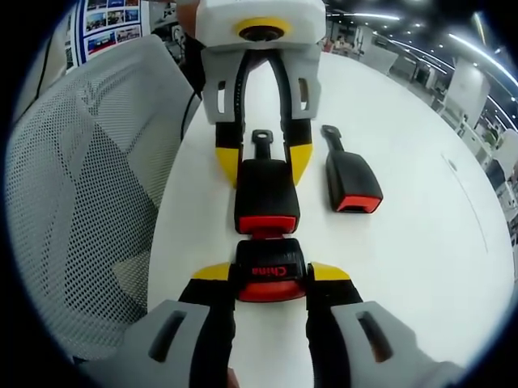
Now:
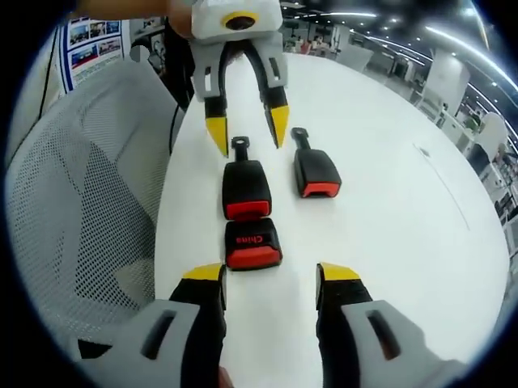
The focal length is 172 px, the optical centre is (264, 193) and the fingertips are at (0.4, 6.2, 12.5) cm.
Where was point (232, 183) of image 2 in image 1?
[248, 189]
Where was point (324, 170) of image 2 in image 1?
[363, 181]
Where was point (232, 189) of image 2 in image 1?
[248, 198]
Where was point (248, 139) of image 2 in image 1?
[272, 134]
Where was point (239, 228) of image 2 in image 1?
[256, 250]
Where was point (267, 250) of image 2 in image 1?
[291, 285]
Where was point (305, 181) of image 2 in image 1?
[342, 193]
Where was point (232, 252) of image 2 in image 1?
[245, 284]
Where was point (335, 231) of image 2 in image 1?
[370, 255]
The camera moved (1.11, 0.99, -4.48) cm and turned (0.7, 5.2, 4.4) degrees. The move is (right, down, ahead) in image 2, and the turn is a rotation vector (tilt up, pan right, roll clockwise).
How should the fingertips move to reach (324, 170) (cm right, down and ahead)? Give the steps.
In image 1: (363, 181)
Lens distortion: too large to triangulate
Depth ≈ 21.3 cm
Right of the camera ≈ 7.8 cm
Down from the camera ≈ -3.0 cm
From the fingertips = (right, down, depth) − fingertips = (7.8, -3.0, 21.3) − (0.4, 6.2, 12.5) = (7.4, -9.2, 8.8) cm
Between the fingers? no
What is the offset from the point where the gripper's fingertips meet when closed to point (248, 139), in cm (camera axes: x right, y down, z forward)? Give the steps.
In image 1: (272, 134)
Lens distortion: small
With the camera's turn undone = (272, 134) rotated by (-0.7, -5.2, -4.4) degrees = (252, 136)
Shift in x = 252 − 248 = 4 px, too small to triangulate
Depth ≈ 27.7 cm
Right of the camera ≈ -2.6 cm
Down from the camera ≈ -9.1 cm
From the fingertips = (right, down, depth) − fingertips = (-2.6, -9.1, 27.7) − (0.4, 6.2, 12.5) = (-3.0, -15.3, 15.2) cm
Between the fingers? no
